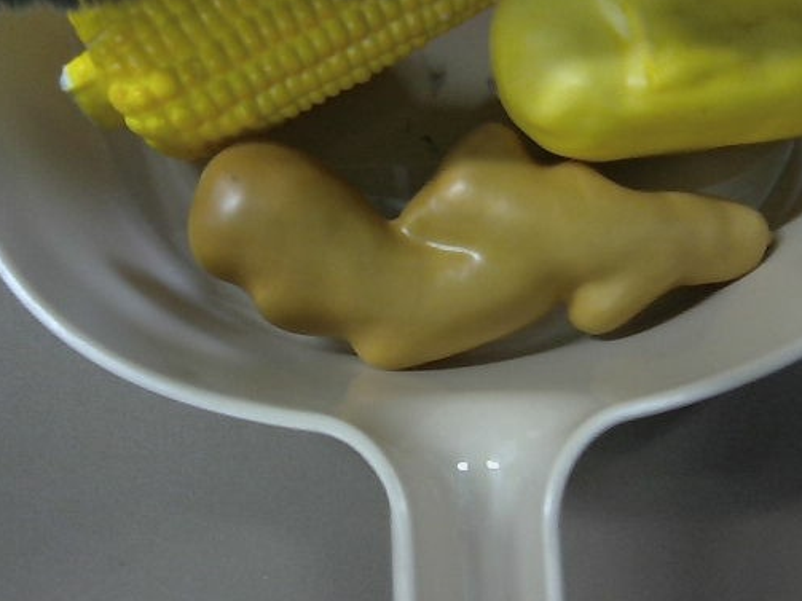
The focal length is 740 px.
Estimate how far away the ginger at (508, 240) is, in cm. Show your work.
Physical span ≈ 13.0 cm
Opposite edges: (202, 266), (763, 220)
Apparent span = sqrt((763 - 202)^2 + (266 - 220)^2) = 563 px
Depth = focal length * physical span / apparent span = 740 * 13.0 / 563 = 17.1 cm
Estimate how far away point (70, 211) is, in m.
0.179
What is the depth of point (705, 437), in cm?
19.2
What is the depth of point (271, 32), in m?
0.156
